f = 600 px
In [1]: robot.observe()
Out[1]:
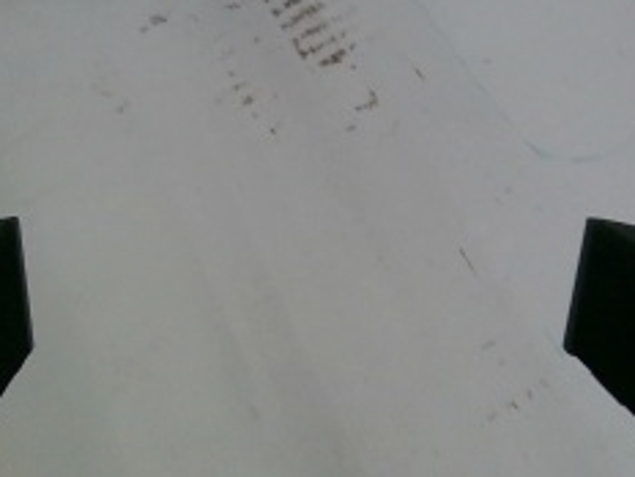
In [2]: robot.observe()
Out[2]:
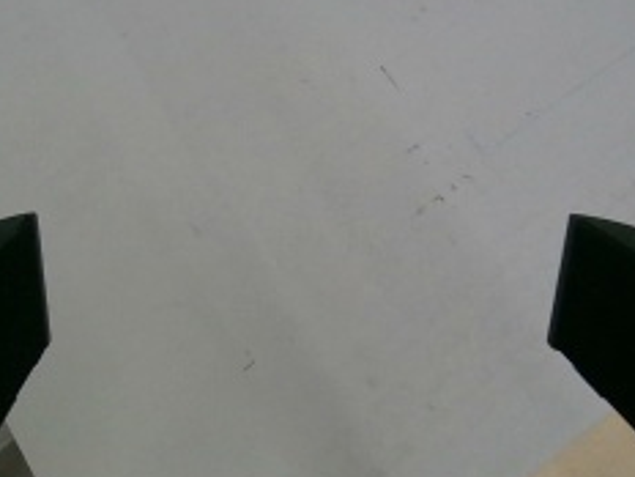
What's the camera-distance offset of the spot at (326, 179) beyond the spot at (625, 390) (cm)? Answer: My estimate is 19.5 centimeters.
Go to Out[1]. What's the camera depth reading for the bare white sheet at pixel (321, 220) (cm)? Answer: About 30.1 centimeters from the camera.
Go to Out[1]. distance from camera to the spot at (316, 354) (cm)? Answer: Roughly 28.1 centimeters from the viewpoint.
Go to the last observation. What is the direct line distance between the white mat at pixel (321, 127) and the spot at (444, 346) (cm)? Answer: They're about 11.7 centimeters apart.
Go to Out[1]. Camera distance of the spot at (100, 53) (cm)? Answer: It's about 31.8 centimeters away.
